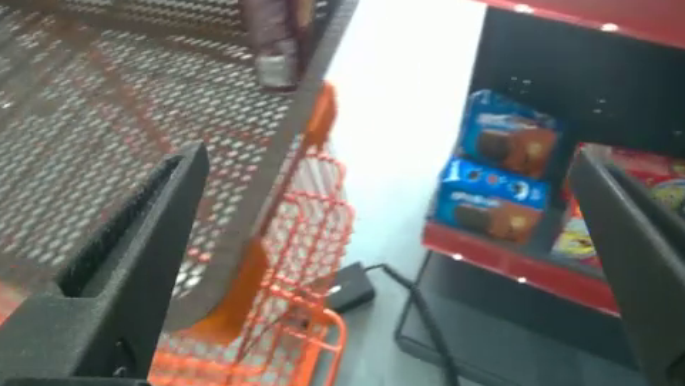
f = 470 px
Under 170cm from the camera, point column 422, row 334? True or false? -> True
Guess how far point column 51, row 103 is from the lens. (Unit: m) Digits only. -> 0.441
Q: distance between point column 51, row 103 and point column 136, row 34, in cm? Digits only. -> 11.6
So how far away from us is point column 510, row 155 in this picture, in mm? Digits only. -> 705
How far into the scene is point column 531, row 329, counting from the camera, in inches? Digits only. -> 40.0
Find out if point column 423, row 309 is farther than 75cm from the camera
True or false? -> True
